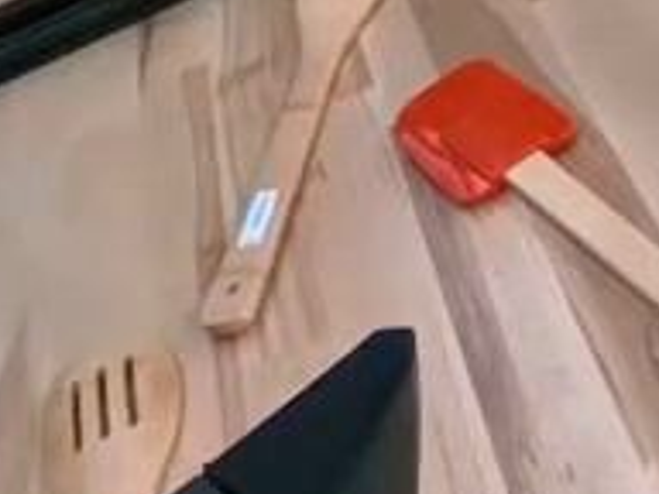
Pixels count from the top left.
Question: Who's farther from the camera here, the spot at pixel x=317, y=361 or the spot at pixel x=403, y=423?
Answer: spot at pixel x=317, y=361

Question: How far from the camera would you say the spot at pixel x=255, y=176 is in cm? Just the number.
Answer: 54

Question: Where along the depth axis is the spot at pixel x=101, y=87, counting from the camera in cm? Just the number.
Answer: 69

Question: what depth is the spot at pixel x=245, y=385 at
Use cm. Just the number.
Answer: 46

Question: Range to the spot at pixel x=200, y=361 in cm? Just the number.
Answer: 48

Question: What is the distance between the camera and the spot at pixel x=80, y=481 in cm? Just the number.
Answer: 45

Question: From the spot at pixel x=245, y=385, how far is the spot at pixel x=200, y=361 in cm? Just the number.
Answer: 3

Question: Please estimate how far the spot at pixel x=317, y=361 lies from the spot at pixel x=101, y=87. Use cm. Just the number.
Answer: 31

